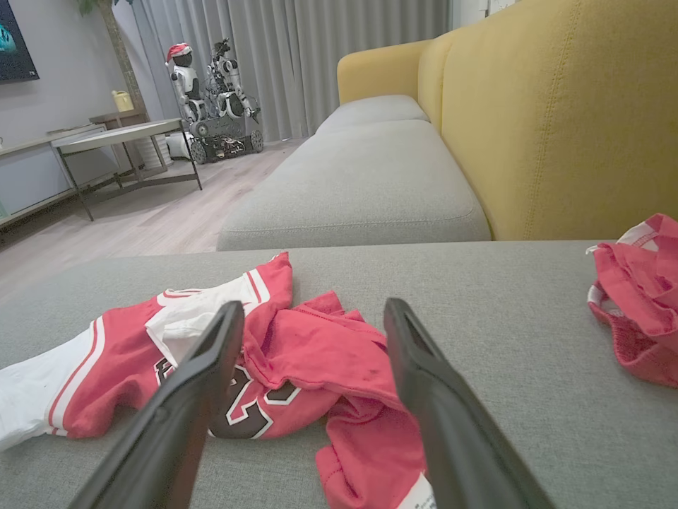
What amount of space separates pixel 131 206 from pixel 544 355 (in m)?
2.570

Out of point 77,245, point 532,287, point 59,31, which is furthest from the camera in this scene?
point 59,31

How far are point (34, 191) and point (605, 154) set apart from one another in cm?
276.6

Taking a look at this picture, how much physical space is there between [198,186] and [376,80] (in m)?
1.556

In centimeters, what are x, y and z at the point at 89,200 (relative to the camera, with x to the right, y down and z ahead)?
(-193.4, -42.5, 255.4)

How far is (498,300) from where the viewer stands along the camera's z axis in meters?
0.341

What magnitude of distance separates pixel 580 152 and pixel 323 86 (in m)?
3.494

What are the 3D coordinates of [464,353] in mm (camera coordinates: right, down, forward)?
(100, 80, 283)

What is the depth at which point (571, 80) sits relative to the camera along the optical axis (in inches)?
19.63

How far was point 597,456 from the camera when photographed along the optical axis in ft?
0.673

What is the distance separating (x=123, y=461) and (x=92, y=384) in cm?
28.2

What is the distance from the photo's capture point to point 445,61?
144.3 centimetres

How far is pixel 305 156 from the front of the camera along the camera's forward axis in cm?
114.5

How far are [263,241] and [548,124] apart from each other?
1.687ft

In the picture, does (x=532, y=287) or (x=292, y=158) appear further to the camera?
(x=292, y=158)

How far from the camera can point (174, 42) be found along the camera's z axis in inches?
140.75

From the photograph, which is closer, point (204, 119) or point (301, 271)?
point (301, 271)

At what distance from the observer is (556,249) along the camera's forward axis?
1.428 feet

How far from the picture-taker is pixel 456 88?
45.04 inches

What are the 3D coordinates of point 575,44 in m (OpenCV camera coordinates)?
(0.308, -0.273, 0.487)

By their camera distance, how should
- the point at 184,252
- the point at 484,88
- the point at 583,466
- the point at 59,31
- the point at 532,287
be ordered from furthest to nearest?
the point at 59,31
the point at 184,252
the point at 484,88
the point at 532,287
the point at 583,466

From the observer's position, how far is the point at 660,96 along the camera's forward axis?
0.478 m

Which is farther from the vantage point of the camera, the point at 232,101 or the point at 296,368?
the point at 232,101
